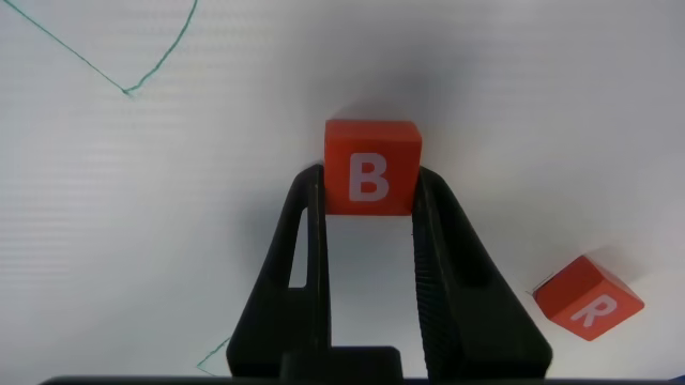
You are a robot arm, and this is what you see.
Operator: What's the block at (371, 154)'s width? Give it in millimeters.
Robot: 29mm
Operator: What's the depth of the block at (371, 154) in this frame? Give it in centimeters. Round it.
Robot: 11cm
